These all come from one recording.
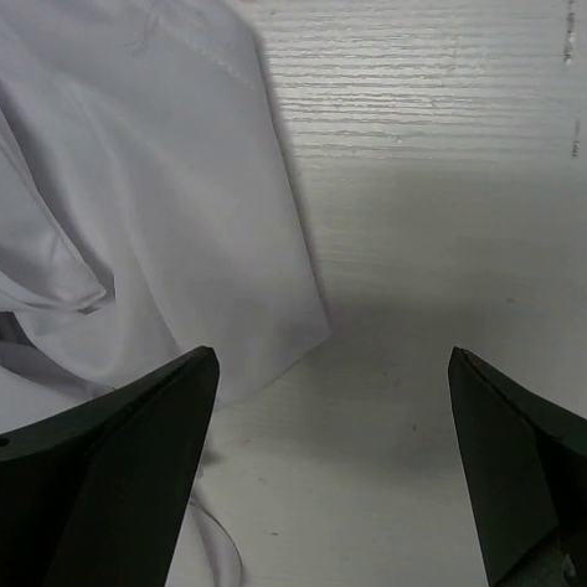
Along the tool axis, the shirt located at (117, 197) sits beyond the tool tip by 0.073 meters.
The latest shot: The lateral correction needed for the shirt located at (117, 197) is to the left.
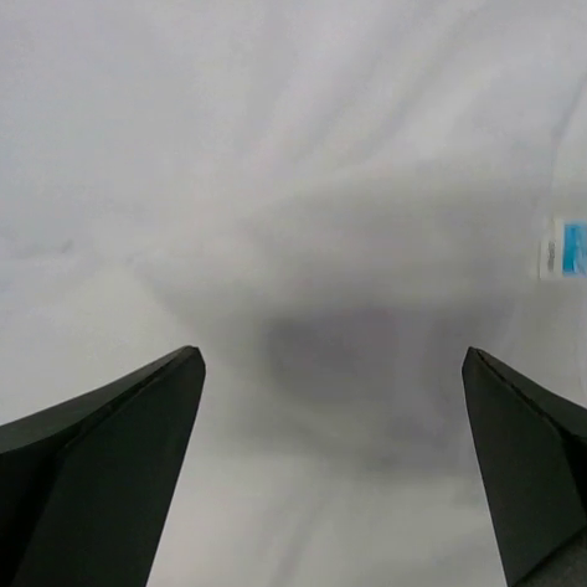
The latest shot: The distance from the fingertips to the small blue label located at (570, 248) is 0.116 meters.
